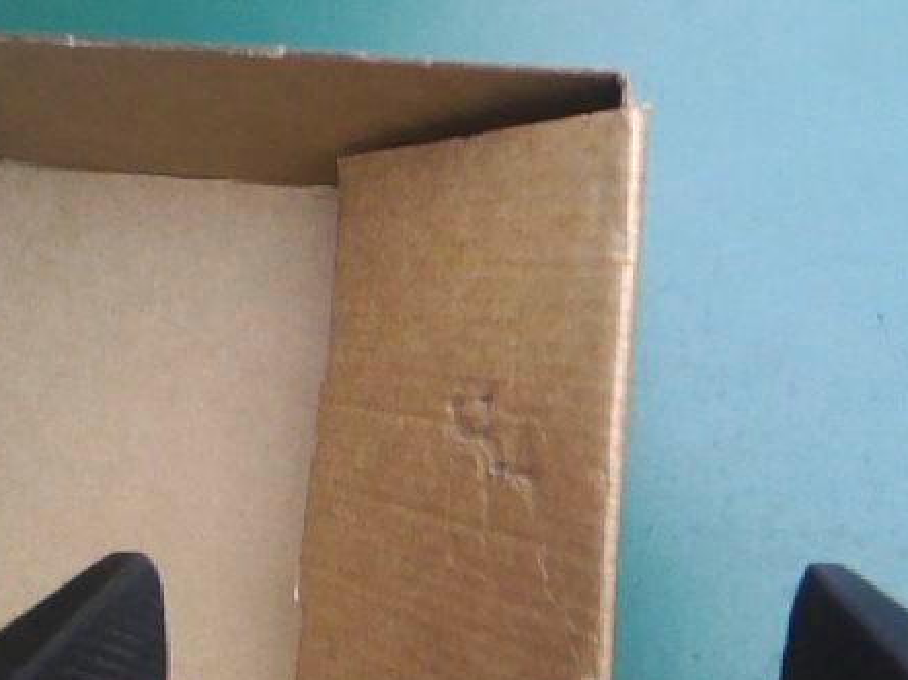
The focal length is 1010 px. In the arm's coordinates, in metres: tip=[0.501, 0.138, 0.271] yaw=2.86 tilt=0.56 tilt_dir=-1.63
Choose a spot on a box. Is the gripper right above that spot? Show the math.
Box: pixel (268, 319)
Going straight down, the gripper lands at: (547, 583)
Offset right in the image ≈ -0.086 m
Offset up in the image ≈ 0.079 m
Image right, in the arm's axes = (cos(yaw), sin(yaw)) = (cos(2.86), sin(2.86)) = (-0.961, 0.278)
Image up, in the arm's axes = (-sin(yaw), cos(yaw)) = (-0.278, -0.961)
Move = offset right * image right + offset up * image up = -0.086 * (-0.961, 0.278) + 0.079 * (-0.278, -0.961) = (0.061, -0.100) m
Target = tip + move = (0.501, 0.138) + (0.061, -0.100) = (0.562, 0.038) m
Distance to move = sqrt(0.061^2 + (-0.100)^2) = 0.117 m
Lined up (within 0.02 m)? 0.117 >= 0.02, so no
